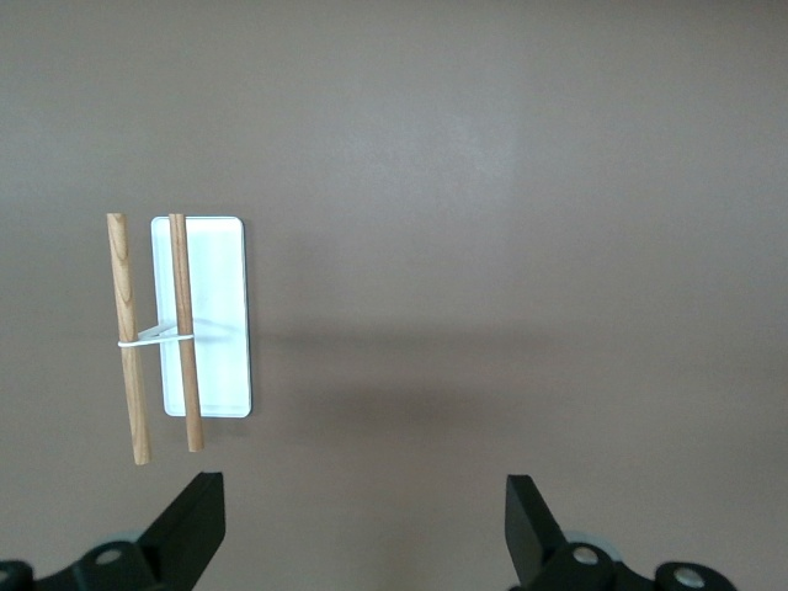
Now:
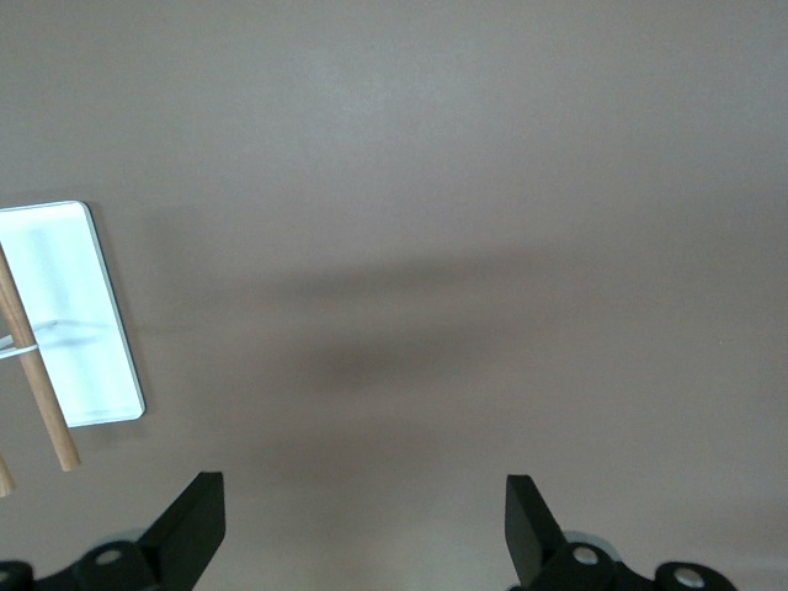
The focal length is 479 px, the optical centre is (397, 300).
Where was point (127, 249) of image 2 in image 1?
[267, 264]
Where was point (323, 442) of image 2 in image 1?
[406, 466]
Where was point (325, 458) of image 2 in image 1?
[406, 482]
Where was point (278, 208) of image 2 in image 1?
[406, 246]
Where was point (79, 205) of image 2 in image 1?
[237, 221]
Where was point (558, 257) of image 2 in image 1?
[650, 322]
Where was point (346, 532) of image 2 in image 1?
[412, 559]
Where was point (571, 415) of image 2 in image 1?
[646, 474]
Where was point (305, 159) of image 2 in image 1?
[437, 206]
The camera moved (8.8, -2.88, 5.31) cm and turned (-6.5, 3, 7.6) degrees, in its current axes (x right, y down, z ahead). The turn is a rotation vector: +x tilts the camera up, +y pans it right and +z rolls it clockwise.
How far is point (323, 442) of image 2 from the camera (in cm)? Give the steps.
In image 1: (406, 466)
Lens distortion: small
Corrected for the turn = (406, 466) rotated by (6.5, -3, -7.6) degrees = (399, 406)
Shift in x = 399 - 323 = 76 px
Pixels from centre = 399 - 397 = 2 px
Depth = (focal length * move right - pixels from centre * move ahead) / shift = (479 * 8.8 - 2 * 5.31) / 76 = (4215.2 - 10.62) / 76 = 4204.58 / 76 = 55.3 cm
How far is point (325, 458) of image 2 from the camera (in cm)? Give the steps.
In image 1: (406, 482)
Lens distortion: small
Corrected for the turn = (406, 482) rotated by (6.5, -3, -7.6) degrees = (401, 421)
Shift in x = 401 - 325 = 76 px
Pixels from centre = 401 - 397 = 4 px
Depth = (focal length * move right - pixels from centre * move ahead) / shift = (479 * 8.8 - 4 * 5.31) / 76 = (4215.2 - 21.24) / 76 = 4193.96 / 76 = 55.2 cm
